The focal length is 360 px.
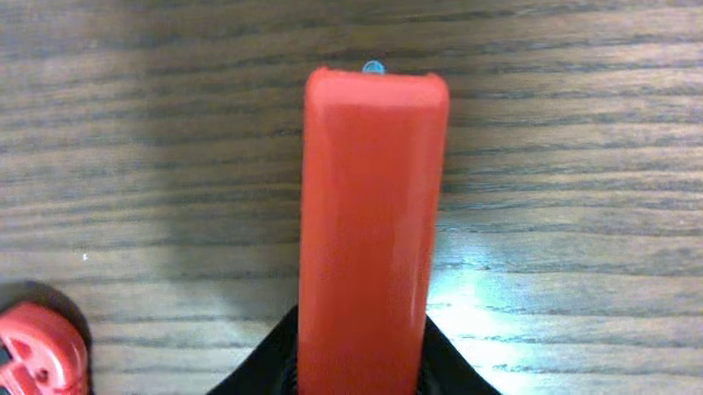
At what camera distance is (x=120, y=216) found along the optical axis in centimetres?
8.8

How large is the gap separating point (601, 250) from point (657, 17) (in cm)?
5.4

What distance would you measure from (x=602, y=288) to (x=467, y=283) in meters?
0.036

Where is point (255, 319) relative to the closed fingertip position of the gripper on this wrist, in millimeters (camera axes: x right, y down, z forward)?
(-26, -1, 2)

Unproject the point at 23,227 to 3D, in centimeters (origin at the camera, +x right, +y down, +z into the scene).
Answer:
(-8.4, 0.7, 9.0)

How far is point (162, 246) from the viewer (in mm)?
91

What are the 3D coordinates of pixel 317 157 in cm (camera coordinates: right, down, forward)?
(-0.6, -0.6, 5.6)

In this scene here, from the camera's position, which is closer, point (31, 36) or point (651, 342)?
point (31, 36)

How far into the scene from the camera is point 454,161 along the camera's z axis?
0.083 meters

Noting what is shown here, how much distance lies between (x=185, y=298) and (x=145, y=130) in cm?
4.5

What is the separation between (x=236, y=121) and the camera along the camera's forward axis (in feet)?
0.266

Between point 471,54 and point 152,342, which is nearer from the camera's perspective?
point 471,54

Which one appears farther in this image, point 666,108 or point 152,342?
point 152,342

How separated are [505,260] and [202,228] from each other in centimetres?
7.7

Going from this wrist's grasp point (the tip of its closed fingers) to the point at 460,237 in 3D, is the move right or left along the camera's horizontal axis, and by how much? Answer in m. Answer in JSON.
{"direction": "right", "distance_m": 0.028}

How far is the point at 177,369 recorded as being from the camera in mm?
103

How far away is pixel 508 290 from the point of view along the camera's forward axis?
0.306ft

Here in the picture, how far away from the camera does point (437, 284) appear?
0.305ft

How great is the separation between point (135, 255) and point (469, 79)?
0.092 m

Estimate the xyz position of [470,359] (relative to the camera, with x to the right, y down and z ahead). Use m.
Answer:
(0.033, 0.045, 0.100)

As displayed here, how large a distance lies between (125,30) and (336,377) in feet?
0.273

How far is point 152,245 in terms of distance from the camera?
0.091 metres

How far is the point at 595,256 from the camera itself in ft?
0.296

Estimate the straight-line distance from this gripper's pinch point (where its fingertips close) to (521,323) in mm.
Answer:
46
